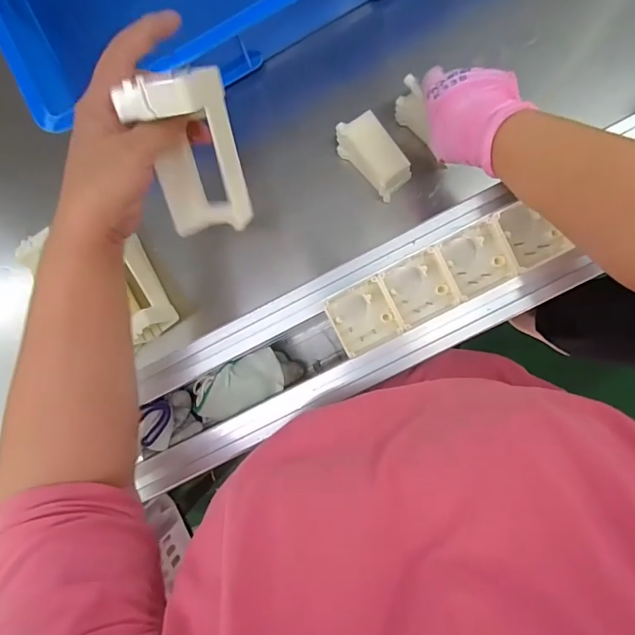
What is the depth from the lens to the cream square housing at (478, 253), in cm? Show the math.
Opposite edges: (464, 229), (492, 288)
Physical size across the view ≈ 5.3 cm
Size in pixels = √((492 - 464)² + (288 - 229)²) = 65 px
Focal length ≈ 450 px
Distance = focal length × physical size / size in pixels = 450 × 5.3 / 65 = 36.7 cm
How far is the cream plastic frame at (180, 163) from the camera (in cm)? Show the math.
Opposite edges: (155, 73), (194, 234)
Physical size across the view ≈ 11.2 cm
Size in pixels = √((194 - 155)² + (234 - 73)²) = 166 px
Distance = focal length × physical size / size in pixels = 450 × 11.2 / 166 = 30.4 cm
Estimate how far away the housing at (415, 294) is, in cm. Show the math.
Opposite edges: (396, 310), (453, 281)
Physical size across the view ≈ 5.2 cm
Size in pixels = √((453 - 396)² + (310 - 281)²) = 64 px
Distance = focal length × physical size / size in pixels = 450 × 5.2 / 64 = 36.6 cm
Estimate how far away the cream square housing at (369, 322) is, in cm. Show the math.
Opposite edges: (349, 288), (377, 346)
Physical size across the view ≈ 5.3 cm
Size in pixels = √((377 - 349)² + (346 - 288)²) = 64 px
Distance = focal length × physical size / size in pixels = 450 × 5.3 / 64 = 37.3 cm
